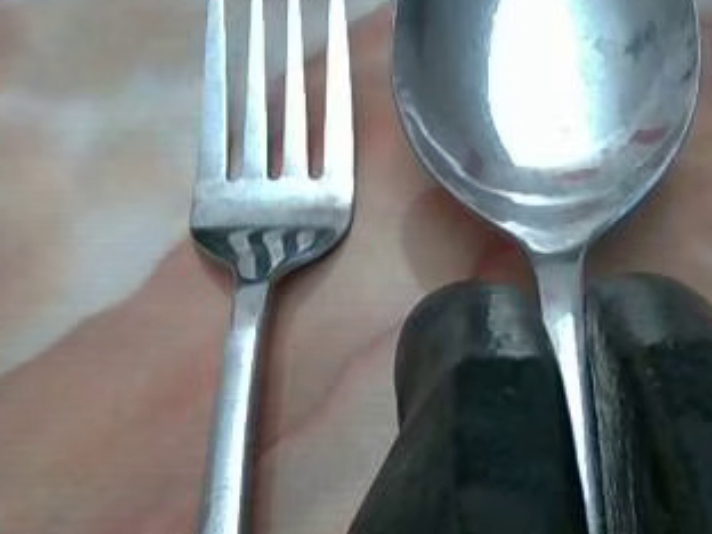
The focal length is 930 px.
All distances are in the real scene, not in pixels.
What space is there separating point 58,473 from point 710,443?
0.082 metres

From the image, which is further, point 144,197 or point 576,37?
point 144,197

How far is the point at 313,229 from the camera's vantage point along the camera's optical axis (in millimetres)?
135

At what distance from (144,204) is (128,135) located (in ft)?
0.056

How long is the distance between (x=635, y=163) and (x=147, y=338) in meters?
0.070

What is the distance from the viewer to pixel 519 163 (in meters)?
0.124

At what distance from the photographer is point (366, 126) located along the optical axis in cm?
15.0

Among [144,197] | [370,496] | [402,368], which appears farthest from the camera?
[144,197]

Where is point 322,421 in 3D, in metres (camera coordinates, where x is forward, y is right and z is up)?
(0.116, -0.004, -0.020)

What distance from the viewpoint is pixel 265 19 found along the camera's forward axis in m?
0.175

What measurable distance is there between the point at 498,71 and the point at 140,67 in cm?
7.2

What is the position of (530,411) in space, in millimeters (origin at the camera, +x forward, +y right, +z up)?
(73, 14, -12)

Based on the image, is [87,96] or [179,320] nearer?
[179,320]

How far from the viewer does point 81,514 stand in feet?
0.367

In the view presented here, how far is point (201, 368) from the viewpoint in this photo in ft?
0.406

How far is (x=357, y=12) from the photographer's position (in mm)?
173

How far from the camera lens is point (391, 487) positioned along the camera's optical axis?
0.076 meters

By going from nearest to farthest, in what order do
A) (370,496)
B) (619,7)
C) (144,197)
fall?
(370,496) < (619,7) < (144,197)

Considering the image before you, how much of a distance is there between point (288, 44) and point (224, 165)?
0.028 meters

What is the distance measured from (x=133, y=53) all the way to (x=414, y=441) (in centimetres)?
11.6

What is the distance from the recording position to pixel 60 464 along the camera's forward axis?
0.383 feet

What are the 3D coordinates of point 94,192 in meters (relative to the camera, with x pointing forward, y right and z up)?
(0.149, -0.040, 0.011)

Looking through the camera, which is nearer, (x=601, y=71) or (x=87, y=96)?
(x=601, y=71)
